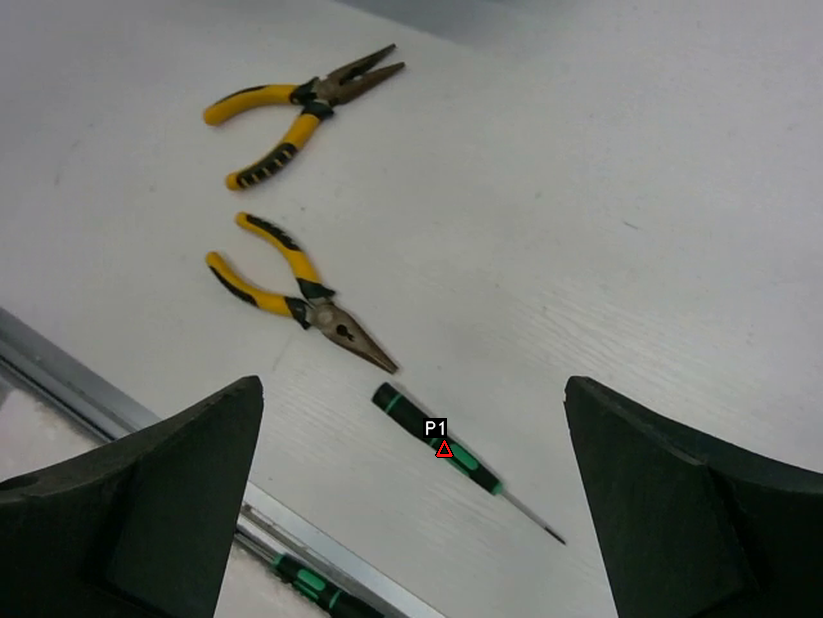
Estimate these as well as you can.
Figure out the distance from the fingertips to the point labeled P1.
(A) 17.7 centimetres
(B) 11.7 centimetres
(A) 17.7 centimetres
